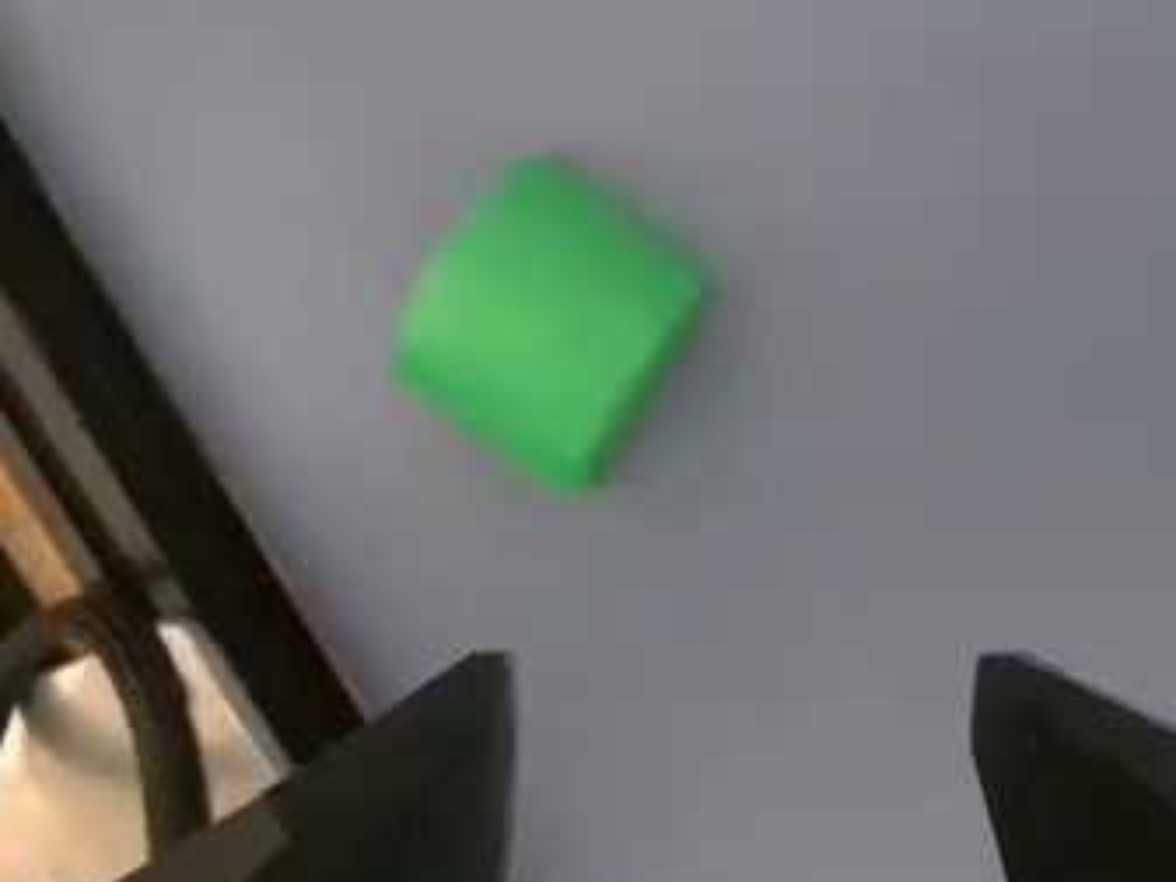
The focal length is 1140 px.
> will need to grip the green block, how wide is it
3.6 cm.
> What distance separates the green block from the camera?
15.3 cm.
